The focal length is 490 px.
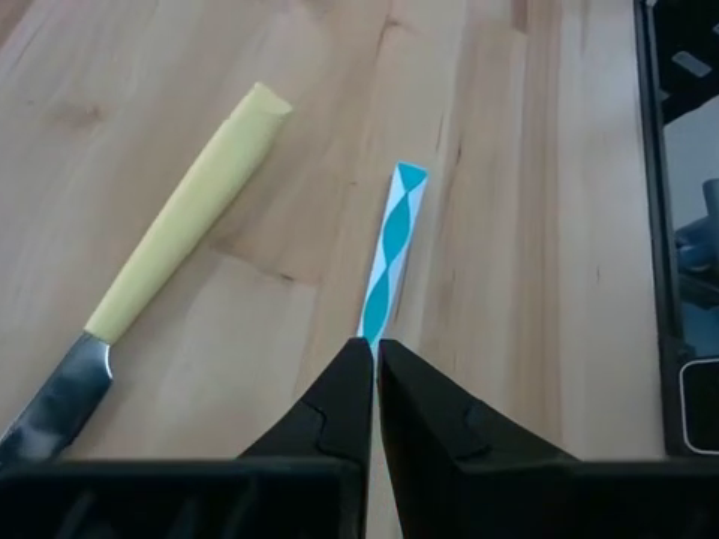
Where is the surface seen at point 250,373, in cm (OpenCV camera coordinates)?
(-3.7, 3.5, 16.1)

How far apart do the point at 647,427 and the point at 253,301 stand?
7.83 inches

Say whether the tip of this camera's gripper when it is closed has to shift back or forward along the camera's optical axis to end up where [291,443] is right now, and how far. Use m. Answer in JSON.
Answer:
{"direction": "back", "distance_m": 0.050}

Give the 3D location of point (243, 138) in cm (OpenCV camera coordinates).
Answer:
(-4.3, -4.8, 17.7)

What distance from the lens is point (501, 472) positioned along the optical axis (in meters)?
0.048

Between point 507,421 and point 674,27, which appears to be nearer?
point 507,421

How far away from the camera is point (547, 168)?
267mm

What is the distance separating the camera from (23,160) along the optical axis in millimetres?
149

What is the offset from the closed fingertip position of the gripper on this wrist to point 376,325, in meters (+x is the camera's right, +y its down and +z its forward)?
(0.003, 0.001, 0.073)

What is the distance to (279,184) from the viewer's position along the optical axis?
18.8 centimetres

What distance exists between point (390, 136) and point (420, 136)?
1.7cm

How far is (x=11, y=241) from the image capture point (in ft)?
0.460

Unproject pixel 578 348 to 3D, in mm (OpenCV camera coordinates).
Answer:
(103, 37, 234)

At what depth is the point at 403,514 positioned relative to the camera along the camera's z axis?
0.082 metres

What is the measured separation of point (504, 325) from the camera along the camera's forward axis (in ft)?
0.714

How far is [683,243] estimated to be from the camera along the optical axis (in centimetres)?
29.4

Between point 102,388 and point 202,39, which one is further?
point 202,39

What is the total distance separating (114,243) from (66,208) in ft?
0.060

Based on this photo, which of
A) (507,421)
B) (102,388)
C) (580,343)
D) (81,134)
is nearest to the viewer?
(507,421)

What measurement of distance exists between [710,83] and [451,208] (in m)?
0.478

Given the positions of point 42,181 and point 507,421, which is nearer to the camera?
point 507,421

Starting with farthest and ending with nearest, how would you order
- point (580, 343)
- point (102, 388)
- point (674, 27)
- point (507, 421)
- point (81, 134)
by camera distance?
point (674, 27), point (580, 343), point (81, 134), point (102, 388), point (507, 421)

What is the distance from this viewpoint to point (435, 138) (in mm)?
235

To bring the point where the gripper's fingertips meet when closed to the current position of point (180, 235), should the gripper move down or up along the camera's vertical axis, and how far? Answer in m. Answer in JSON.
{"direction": "up", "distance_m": 0.031}

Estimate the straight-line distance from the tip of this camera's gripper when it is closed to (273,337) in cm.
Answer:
6.7

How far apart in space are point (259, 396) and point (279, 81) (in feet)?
0.426

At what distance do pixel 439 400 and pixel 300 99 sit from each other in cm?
16.5
